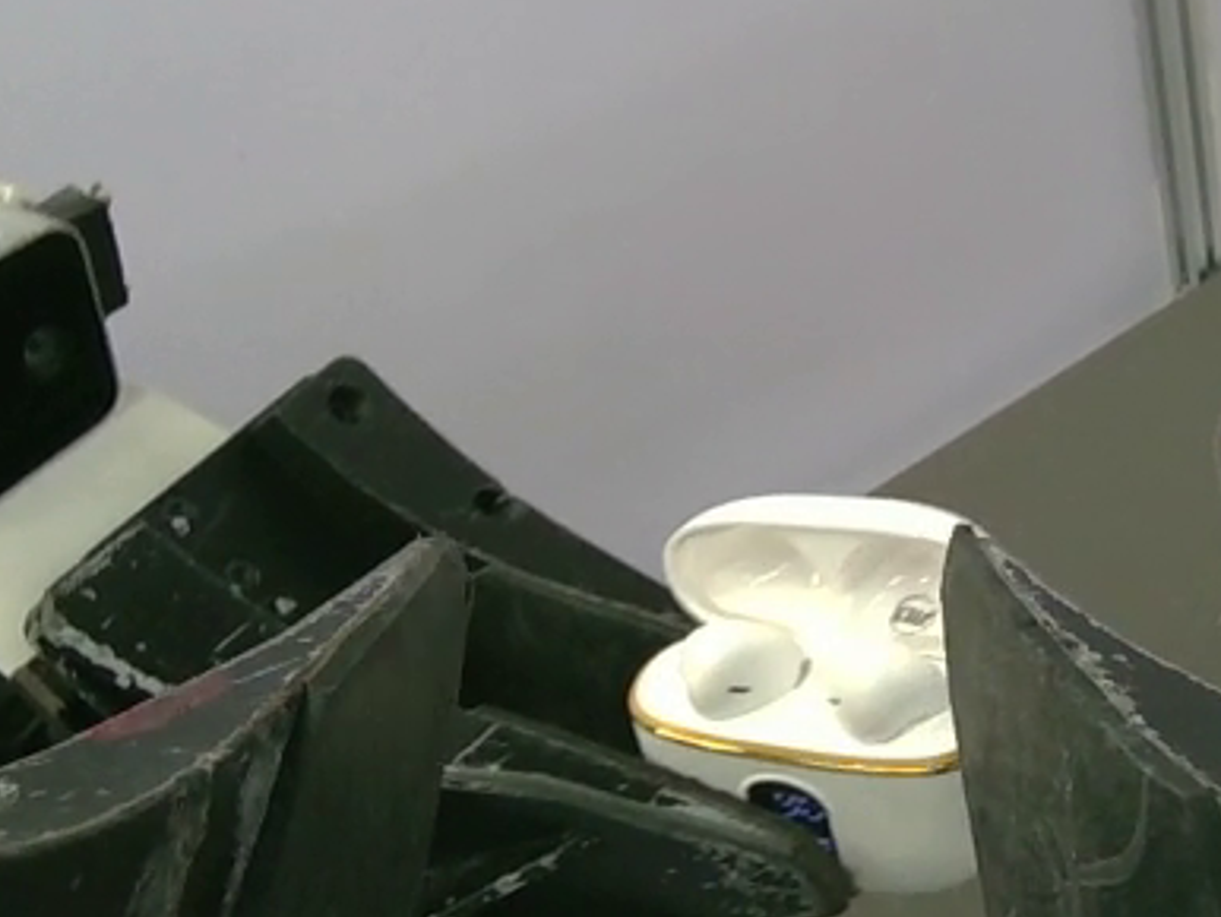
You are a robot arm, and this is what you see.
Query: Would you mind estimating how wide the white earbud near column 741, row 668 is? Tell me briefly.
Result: It measures about 0.017 m.
